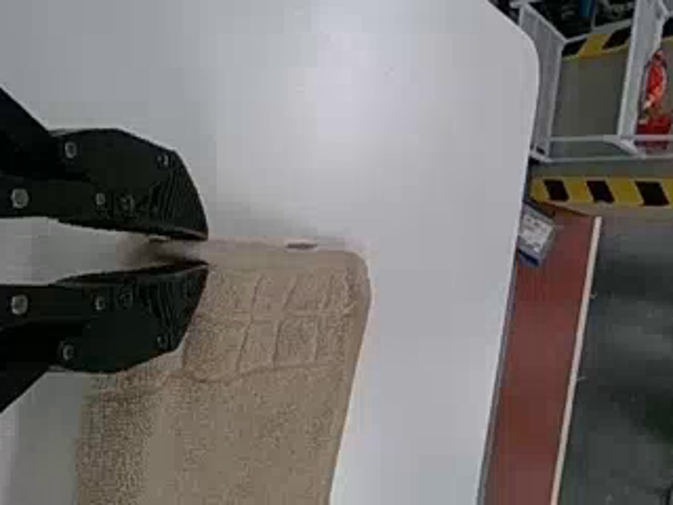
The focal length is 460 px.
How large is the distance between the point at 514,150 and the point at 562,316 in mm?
2427

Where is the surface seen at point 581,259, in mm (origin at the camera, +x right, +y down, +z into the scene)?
(1440, 43, 2593)

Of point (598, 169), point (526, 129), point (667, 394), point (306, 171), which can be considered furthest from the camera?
point (667, 394)

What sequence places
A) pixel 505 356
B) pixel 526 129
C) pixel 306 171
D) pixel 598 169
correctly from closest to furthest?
1. pixel 306 171
2. pixel 526 129
3. pixel 598 169
4. pixel 505 356

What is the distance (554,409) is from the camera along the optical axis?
2.608 metres

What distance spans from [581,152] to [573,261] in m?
0.892

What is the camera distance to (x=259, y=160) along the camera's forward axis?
0.258m

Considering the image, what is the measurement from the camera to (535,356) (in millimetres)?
2364

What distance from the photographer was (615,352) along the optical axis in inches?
123.51

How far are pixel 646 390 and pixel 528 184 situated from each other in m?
2.951

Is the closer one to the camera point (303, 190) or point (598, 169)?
point (303, 190)

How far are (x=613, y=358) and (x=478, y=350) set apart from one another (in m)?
3.308

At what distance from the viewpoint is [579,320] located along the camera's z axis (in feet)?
8.784

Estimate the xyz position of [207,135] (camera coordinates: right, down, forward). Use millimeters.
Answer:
(-66, -60, 238)

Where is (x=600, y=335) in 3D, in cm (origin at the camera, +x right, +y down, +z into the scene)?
(173.5, 54.6, 289.1)

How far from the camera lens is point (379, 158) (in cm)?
31.5

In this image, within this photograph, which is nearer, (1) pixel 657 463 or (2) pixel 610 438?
(2) pixel 610 438

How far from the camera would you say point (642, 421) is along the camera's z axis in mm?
3813

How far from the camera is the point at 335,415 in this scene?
1.003 ft

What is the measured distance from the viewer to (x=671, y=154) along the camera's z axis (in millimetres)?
1551

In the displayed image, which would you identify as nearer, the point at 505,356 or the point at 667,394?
the point at 505,356

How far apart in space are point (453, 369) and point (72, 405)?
29.3 cm

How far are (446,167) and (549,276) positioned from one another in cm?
226.1
